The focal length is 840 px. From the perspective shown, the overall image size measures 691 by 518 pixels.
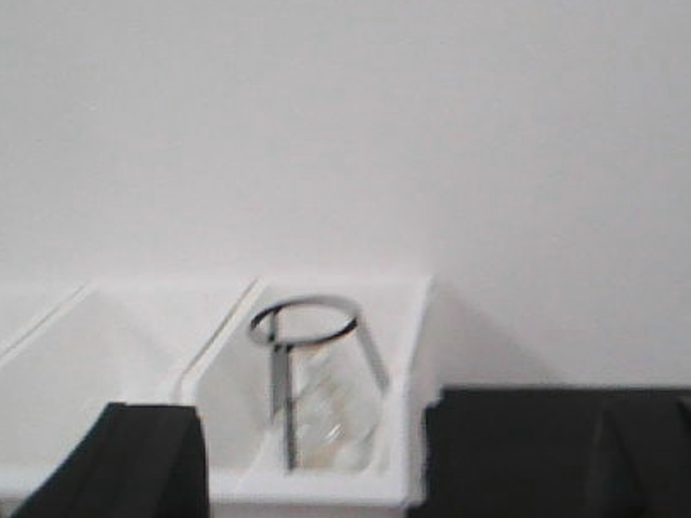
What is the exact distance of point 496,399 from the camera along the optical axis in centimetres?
74.2

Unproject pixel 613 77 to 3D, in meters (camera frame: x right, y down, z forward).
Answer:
(0.210, -0.143, 0.647)

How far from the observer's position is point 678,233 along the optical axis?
681 mm

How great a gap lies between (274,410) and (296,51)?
28.7 cm

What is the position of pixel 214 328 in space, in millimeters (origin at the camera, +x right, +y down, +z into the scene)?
(-103, 55, 680)

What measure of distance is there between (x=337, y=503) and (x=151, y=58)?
0.39 meters

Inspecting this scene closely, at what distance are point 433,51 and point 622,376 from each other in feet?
1.08

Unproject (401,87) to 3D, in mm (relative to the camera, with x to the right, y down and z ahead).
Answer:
(46, -140, 681)

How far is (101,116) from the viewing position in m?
0.74

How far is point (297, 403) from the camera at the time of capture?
2.051 feet

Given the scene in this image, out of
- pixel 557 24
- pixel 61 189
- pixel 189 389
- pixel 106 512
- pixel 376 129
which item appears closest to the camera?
pixel 106 512

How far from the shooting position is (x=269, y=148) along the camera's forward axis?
2.370 feet

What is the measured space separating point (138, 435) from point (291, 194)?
0.64 metres

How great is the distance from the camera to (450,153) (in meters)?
0.69

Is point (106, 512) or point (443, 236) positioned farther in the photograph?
point (443, 236)

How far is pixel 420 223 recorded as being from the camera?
722mm

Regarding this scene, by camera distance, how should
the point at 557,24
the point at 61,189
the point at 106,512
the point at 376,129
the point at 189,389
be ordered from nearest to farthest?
1. the point at 106,512
2. the point at 189,389
3. the point at 557,24
4. the point at 376,129
5. the point at 61,189

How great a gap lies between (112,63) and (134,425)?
665 mm

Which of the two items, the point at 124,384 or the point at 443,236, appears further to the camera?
the point at 124,384

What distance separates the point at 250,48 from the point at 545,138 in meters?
0.25

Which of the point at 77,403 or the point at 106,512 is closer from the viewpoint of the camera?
the point at 106,512

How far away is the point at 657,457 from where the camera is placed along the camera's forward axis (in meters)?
0.10

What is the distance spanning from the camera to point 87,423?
0.74 metres
